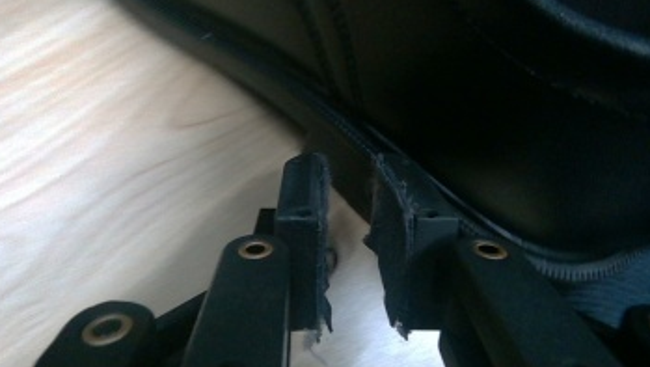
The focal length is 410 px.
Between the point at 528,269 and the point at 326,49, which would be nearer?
the point at 528,269

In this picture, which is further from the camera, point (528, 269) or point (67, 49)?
point (67, 49)

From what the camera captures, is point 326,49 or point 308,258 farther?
point 326,49

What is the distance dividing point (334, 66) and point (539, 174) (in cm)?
6.0

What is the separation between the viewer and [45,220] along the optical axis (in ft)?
0.384

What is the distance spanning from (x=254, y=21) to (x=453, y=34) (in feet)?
0.177

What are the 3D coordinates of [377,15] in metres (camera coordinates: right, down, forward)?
(0.013, -0.043, 0.102)

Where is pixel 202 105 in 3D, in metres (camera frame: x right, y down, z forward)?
(-0.044, -0.028, 0.142)

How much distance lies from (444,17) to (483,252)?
0.173ft

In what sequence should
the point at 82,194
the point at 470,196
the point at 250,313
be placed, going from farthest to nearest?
the point at 82,194
the point at 470,196
the point at 250,313

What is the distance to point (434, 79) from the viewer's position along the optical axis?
0.344ft

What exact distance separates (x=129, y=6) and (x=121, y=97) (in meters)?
0.039

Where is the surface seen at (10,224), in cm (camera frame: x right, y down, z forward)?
(-9.2, 1.2, 11.5)

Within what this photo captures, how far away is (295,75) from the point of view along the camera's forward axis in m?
0.117

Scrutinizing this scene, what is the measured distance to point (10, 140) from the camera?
0.122 metres

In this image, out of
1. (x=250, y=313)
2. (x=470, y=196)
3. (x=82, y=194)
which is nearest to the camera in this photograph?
(x=250, y=313)

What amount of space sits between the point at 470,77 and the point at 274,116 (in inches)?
2.68

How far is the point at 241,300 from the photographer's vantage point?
62 millimetres

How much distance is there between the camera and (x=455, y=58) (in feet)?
0.320

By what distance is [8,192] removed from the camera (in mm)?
117

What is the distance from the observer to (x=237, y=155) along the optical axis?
5.42 inches

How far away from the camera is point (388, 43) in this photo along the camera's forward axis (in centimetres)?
10.6

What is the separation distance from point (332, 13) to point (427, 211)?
6.3 centimetres
